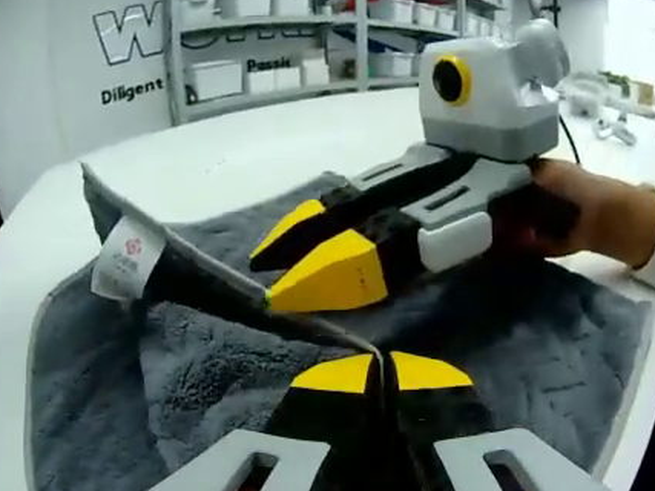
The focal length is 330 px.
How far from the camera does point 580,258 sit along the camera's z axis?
212mm

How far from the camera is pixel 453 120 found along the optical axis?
17.1 cm

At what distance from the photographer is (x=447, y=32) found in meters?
2.817

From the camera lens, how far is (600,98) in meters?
0.743

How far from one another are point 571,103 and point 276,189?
1092 millimetres

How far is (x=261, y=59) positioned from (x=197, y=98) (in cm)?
83.7

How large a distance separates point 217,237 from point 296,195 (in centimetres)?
9.7

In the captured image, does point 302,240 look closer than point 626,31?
Yes

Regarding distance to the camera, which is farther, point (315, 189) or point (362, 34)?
point (362, 34)

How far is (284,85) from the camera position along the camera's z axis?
2.445 metres

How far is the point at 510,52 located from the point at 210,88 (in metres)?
2.456

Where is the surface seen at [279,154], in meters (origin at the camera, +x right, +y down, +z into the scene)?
(-0.081, -0.149, 0.521)

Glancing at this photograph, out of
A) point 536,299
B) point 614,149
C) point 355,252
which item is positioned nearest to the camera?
point 355,252

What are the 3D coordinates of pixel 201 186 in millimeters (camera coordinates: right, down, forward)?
(-177, -77, 423)

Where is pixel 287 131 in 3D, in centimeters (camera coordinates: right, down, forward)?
(-9.3, -24.9, 68.5)

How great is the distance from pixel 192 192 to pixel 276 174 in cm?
12.0

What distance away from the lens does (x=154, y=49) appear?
6.517 ft

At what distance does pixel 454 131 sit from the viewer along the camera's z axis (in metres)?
0.175

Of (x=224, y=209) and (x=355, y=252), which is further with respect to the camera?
(x=224, y=209)

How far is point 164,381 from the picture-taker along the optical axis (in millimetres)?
155

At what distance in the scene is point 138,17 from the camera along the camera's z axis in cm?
177.7

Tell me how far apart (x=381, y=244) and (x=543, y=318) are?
119mm

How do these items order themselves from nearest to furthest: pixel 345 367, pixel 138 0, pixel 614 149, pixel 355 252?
pixel 345 367 → pixel 355 252 → pixel 614 149 → pixel 138 0
